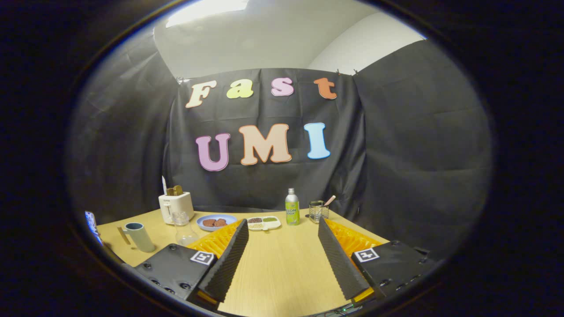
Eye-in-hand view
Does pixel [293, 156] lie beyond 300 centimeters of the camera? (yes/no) no
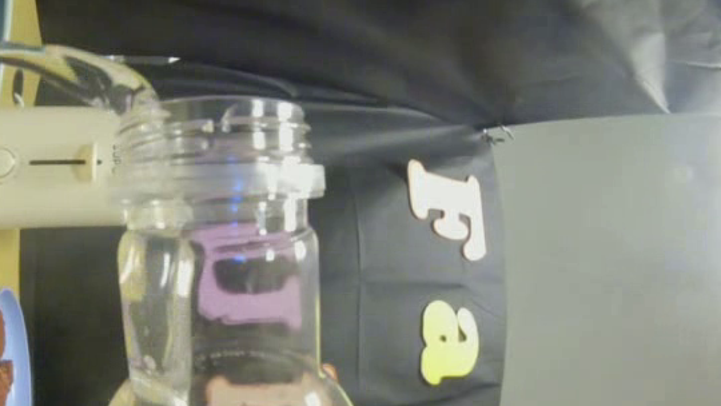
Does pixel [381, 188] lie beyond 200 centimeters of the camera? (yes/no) no
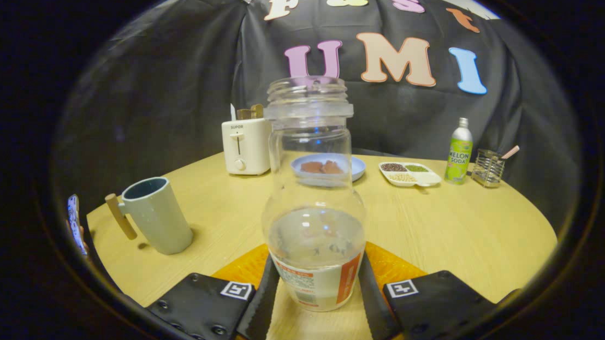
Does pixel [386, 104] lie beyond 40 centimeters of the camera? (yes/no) yes
